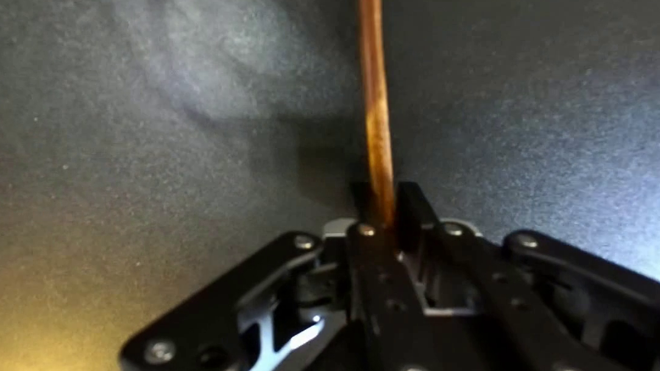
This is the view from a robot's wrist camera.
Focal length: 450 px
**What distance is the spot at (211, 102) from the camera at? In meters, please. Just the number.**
0.163

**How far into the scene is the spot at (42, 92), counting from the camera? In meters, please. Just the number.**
0.157

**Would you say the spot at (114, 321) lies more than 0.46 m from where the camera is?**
No

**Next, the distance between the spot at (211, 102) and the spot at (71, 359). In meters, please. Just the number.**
0.147

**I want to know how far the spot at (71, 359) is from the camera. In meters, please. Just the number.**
0.211

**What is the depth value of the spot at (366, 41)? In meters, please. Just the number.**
0.142

